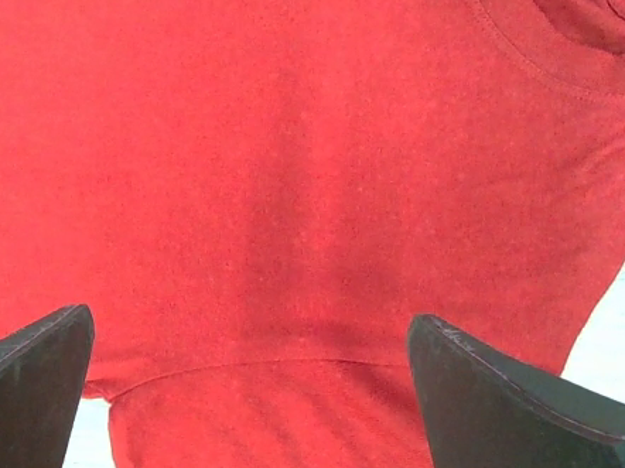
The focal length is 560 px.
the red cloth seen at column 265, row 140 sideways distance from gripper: right: 0.6 cm
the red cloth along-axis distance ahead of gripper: 14.9 cm
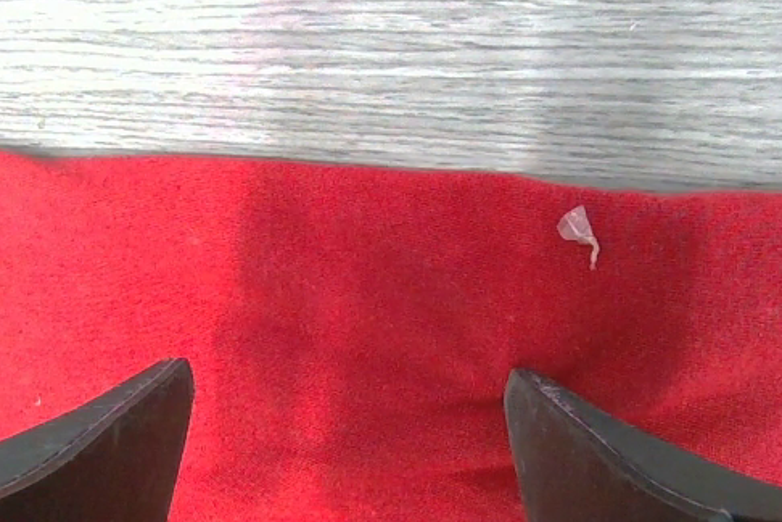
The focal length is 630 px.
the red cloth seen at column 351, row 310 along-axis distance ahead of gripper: 1.7 cm
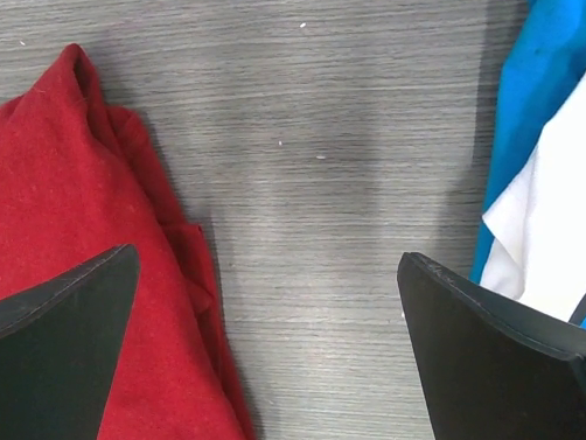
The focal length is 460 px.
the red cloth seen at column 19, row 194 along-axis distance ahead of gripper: 6.3 cm
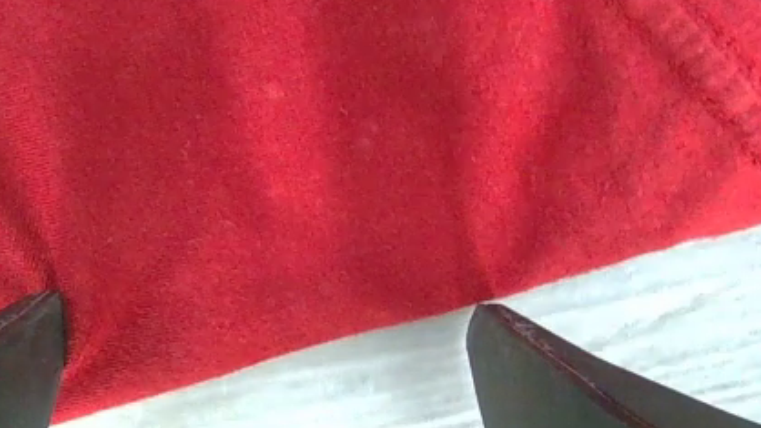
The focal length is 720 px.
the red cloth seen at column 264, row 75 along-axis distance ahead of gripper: 2.6 cm
